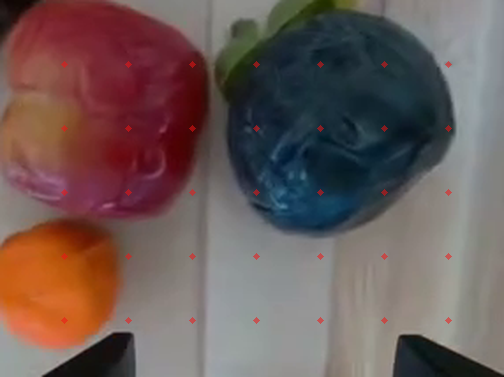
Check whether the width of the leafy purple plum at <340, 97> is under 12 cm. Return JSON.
{"answer": true}
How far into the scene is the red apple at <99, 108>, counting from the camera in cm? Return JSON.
{"answer_cm": 14.4}
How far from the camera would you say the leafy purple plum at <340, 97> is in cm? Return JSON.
{"answer_cm": 13.9}
